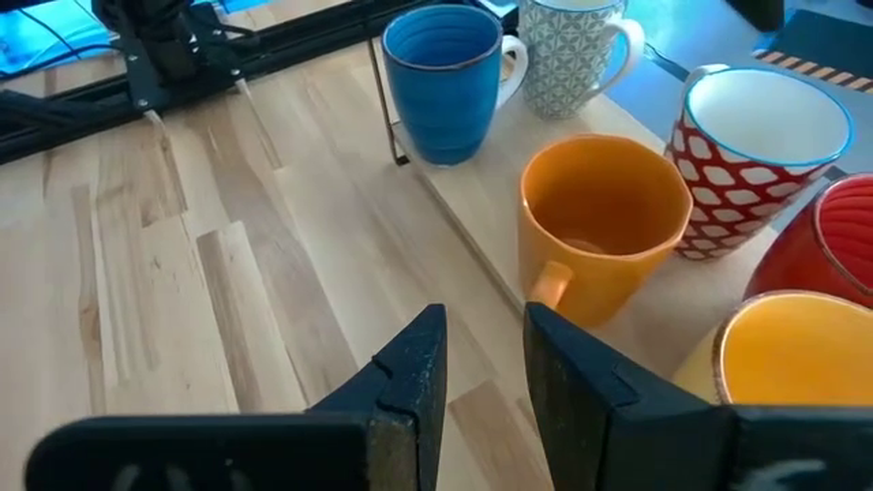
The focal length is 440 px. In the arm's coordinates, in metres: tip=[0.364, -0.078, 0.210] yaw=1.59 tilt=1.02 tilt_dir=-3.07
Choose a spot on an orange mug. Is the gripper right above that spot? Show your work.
Orange mug: pixel (600, 225)
Going straight down, the gripper lands at: (488, 483)
Gap right in the picture ≈ 0.084 m
Gap up in the picture ≈ 0.140 m
Picture right, in the arm's axes = (cos(yaw), sin(yaw)) = (cos(1.59), sin(1.59)) = (-0.019, 1.000)
Picture up, in the arm's axes = (-sin(yaw), cos(yaw)) = (-1.000, -0.019)
Move = gap right × picture right + gap up × picture up = 0.084 × (-0.019, 1.000) + 0.140 × (-1.000, -0.019) = (-0.142, 0.081) m
Target = tip + move = (0.364, -0.078) + (-0.142, 0.081) = (0.222, 0.003) m
Distance to move = √((-0.142)² + 0.081²) = 0.163 m
Lined up (within 0.02 m)? 0.163 ≥ 0.02, so no
